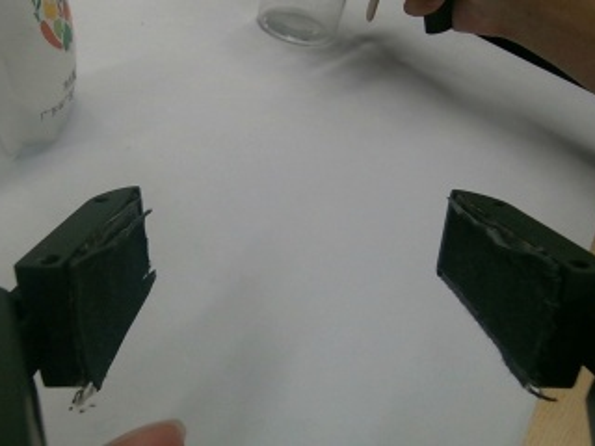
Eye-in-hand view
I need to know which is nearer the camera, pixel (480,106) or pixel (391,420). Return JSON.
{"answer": "pixel (391,420)"}
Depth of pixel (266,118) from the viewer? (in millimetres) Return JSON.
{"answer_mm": 289}
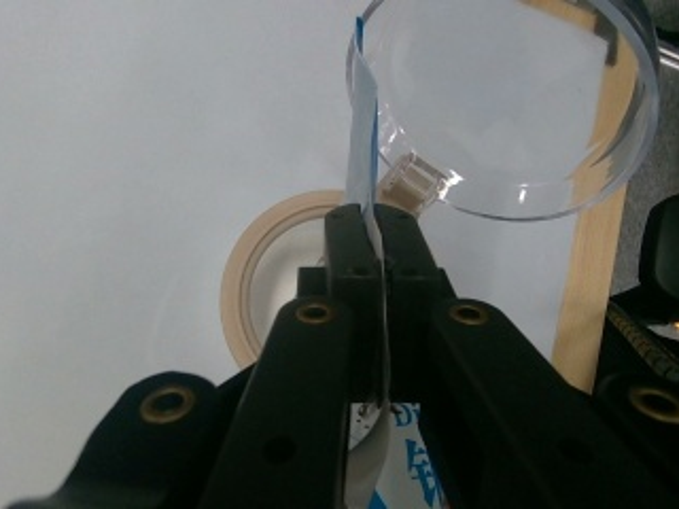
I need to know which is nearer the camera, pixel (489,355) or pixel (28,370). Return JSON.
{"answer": "pixel (489,355)"}
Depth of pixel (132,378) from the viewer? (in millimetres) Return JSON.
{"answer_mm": 228}
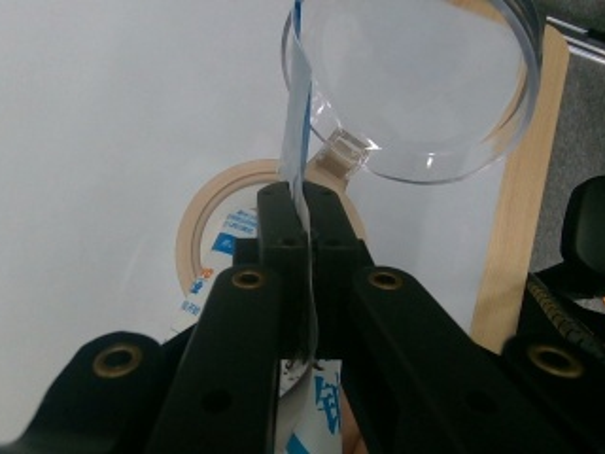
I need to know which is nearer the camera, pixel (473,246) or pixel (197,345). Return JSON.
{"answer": "pixel (197,345)"}
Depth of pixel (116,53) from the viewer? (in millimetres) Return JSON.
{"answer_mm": 268}
